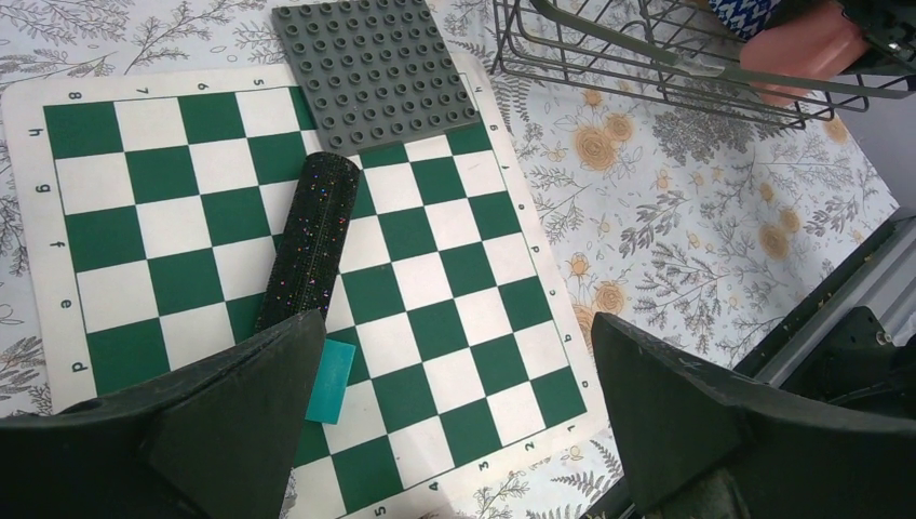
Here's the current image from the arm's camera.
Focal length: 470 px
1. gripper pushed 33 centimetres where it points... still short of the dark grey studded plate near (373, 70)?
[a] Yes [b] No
b
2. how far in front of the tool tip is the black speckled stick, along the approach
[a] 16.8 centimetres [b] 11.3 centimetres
b
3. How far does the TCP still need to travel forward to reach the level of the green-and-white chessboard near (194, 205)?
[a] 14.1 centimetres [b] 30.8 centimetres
a
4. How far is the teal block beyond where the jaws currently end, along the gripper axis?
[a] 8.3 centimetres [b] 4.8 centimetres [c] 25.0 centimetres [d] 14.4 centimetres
b
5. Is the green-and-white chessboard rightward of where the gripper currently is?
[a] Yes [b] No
b
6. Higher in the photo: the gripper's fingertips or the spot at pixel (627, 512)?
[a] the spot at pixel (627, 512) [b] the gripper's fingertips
b
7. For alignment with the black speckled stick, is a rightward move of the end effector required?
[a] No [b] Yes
a
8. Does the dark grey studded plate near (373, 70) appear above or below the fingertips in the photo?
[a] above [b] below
a
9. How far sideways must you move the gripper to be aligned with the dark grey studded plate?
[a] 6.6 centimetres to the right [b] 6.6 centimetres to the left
b
